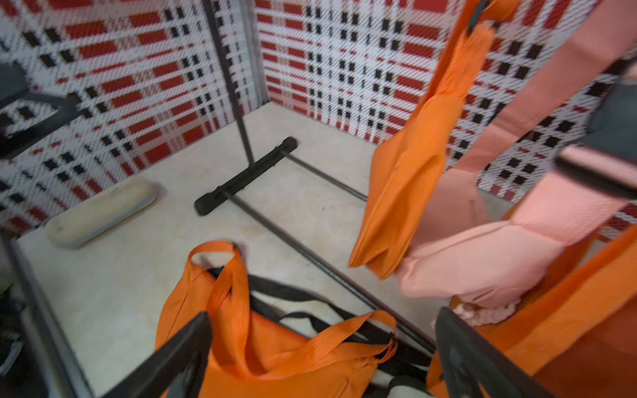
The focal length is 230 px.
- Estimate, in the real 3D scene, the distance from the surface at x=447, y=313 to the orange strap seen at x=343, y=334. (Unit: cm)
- roughly 27.4 cm
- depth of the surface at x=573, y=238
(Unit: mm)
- roughly 158 mm
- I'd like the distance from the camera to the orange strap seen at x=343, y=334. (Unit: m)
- roughly 0.328 m
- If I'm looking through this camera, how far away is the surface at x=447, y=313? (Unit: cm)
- roughly 9.2 cm
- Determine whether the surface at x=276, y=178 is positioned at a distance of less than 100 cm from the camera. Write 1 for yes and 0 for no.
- 1
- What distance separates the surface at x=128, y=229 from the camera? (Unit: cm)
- roughly 46.6 cm
